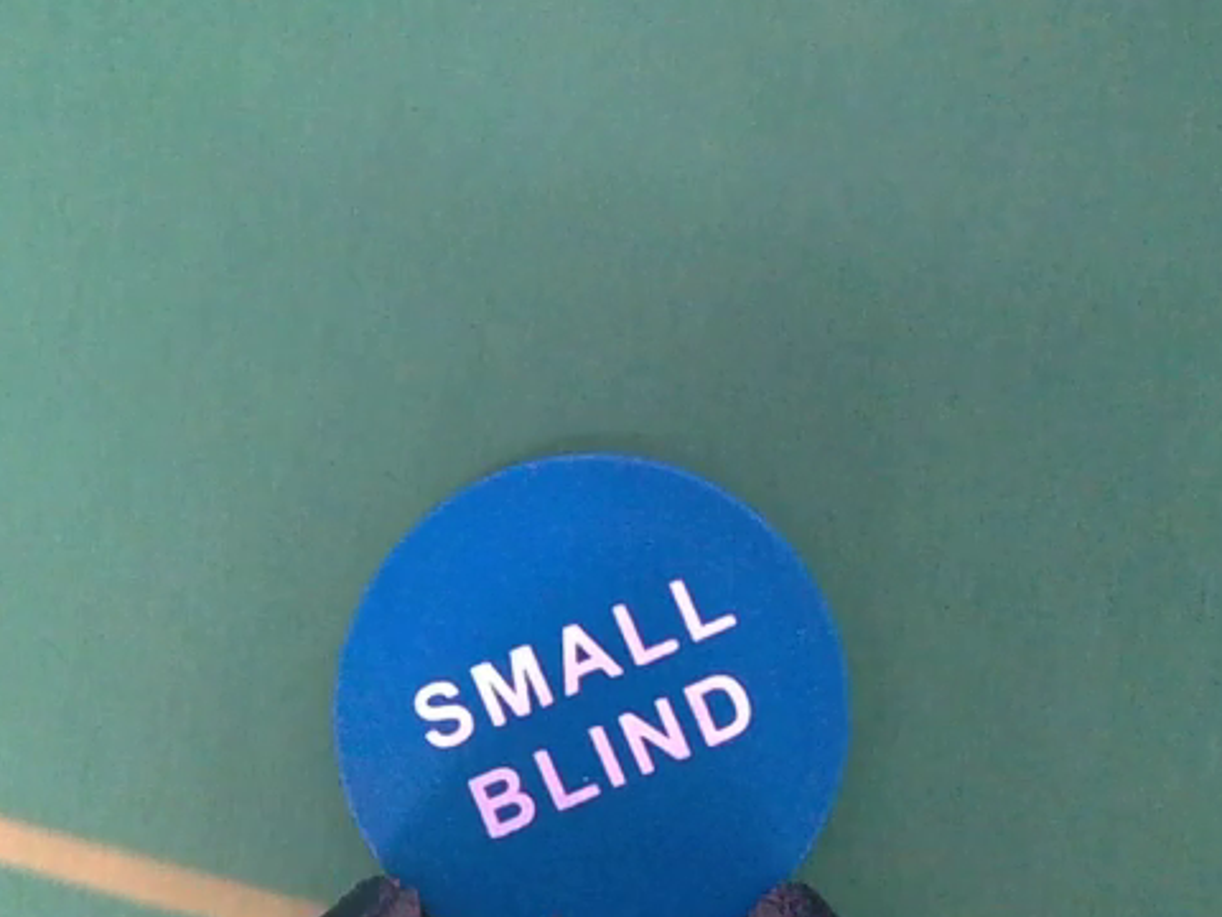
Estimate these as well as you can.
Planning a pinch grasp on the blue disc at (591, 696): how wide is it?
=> 46 mm
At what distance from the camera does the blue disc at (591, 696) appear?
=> 90 mm
